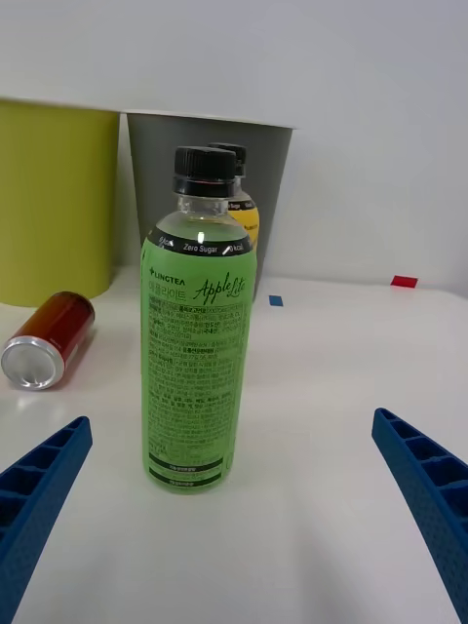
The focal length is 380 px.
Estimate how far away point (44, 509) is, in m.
0.102
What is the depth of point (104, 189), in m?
0.462
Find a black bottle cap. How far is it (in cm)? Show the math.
Pixel: (199, 172)
Edges: (175, 169), (234, 174)
Span in the image = sqrt((234 - 175)**2 + (174 - 169)**2) = 59 px
Actual span ~ 2.8 cm
Distance = focal length * actual span / span in the image = 380 * 2.8 / 59 = 18.0 cm
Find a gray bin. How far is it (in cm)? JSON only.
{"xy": [153, 143], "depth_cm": 39.8}
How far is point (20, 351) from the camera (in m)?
0.309
